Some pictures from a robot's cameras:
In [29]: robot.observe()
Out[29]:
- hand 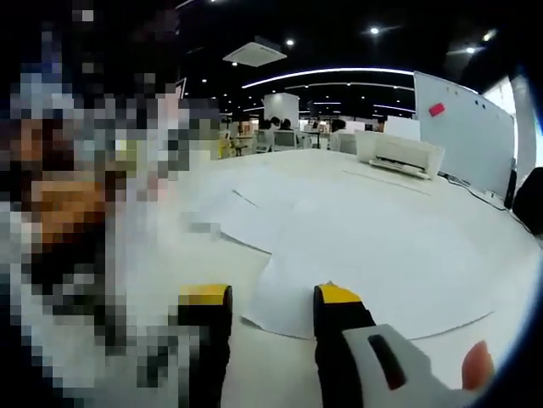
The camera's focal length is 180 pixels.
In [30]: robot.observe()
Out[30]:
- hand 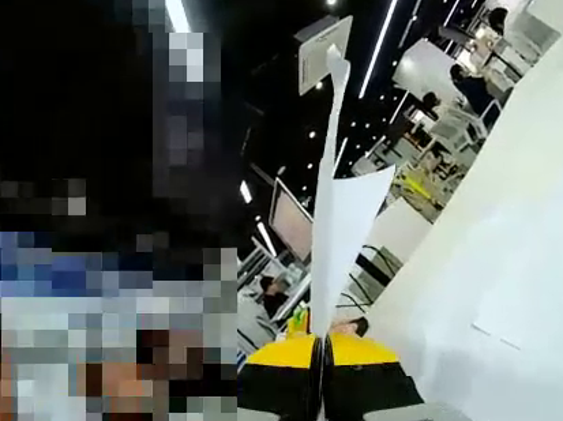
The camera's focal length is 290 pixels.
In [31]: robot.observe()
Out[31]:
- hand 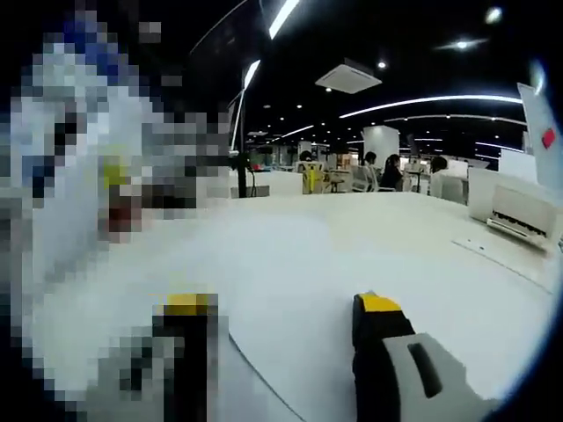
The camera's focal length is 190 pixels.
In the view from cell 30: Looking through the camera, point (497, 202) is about 0.342 metres away.
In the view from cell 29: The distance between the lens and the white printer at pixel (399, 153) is 0.609 metres.
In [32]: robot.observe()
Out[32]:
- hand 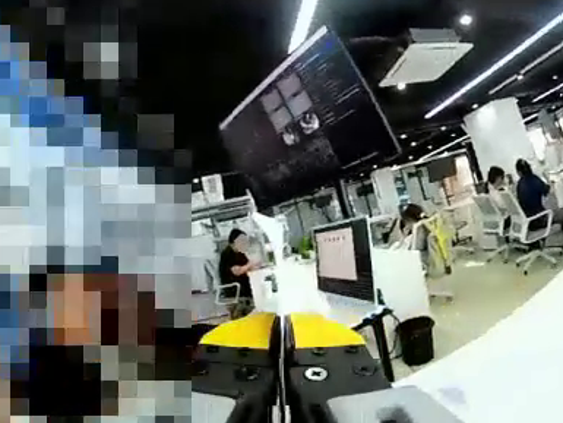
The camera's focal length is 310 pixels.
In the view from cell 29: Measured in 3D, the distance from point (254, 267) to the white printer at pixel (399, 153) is 0.785 metres.
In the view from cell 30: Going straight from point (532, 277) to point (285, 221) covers 0.810 metres.
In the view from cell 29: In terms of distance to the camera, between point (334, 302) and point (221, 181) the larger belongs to point (221, 181).
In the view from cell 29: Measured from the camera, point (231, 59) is 2.666 metres away.
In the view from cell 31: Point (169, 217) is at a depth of 0.317 metres.
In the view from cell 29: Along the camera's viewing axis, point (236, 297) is 0.114 metres out.
